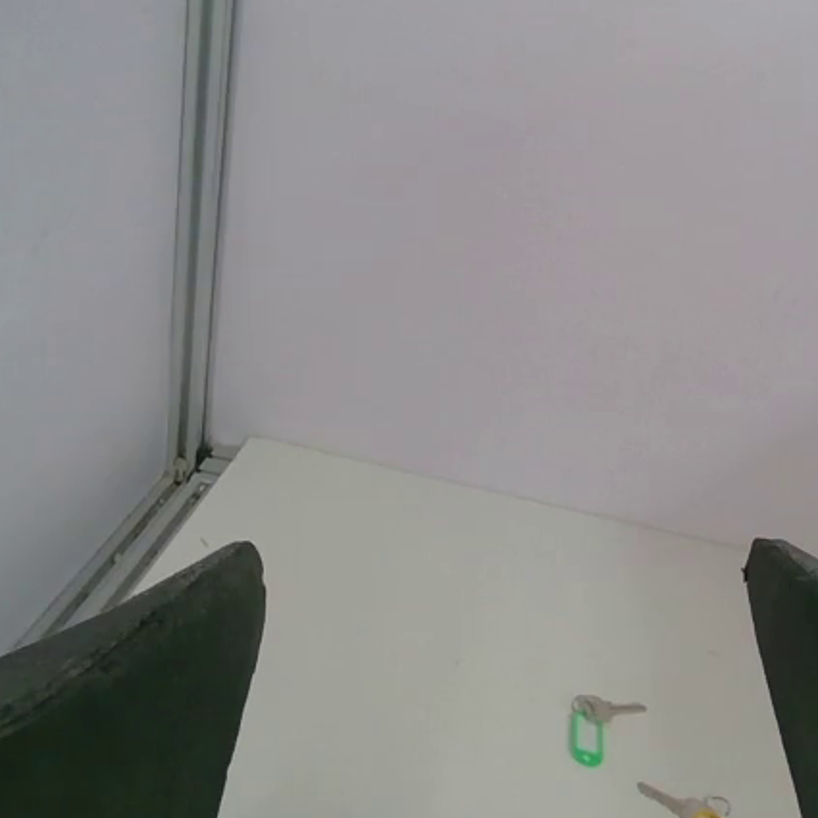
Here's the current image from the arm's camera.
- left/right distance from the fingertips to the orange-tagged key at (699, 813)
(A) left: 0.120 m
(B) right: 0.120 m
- B
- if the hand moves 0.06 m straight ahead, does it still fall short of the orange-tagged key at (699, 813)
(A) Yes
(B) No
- A
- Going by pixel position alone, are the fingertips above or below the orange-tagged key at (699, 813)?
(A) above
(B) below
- A
